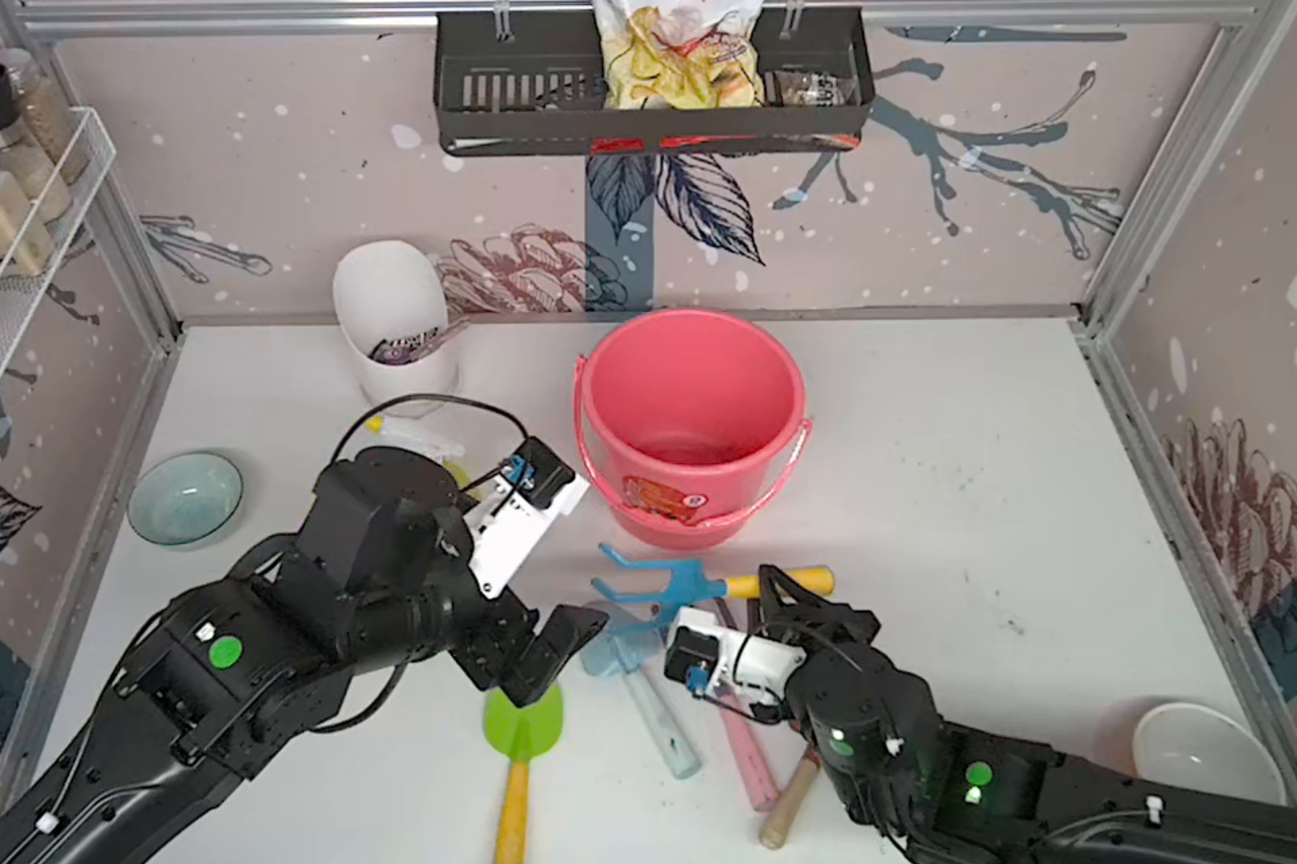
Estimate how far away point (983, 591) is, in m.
0.99
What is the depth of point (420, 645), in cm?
55.5
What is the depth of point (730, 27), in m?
0.88
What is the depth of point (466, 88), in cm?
95.3
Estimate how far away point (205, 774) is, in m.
0.44
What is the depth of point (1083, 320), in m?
1.27
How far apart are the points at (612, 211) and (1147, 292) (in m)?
0.66
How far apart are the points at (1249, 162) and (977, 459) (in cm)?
40.6
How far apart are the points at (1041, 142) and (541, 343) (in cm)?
63.3
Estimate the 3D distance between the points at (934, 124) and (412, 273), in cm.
61.0
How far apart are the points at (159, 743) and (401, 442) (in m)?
0.48
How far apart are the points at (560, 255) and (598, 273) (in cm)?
5.5
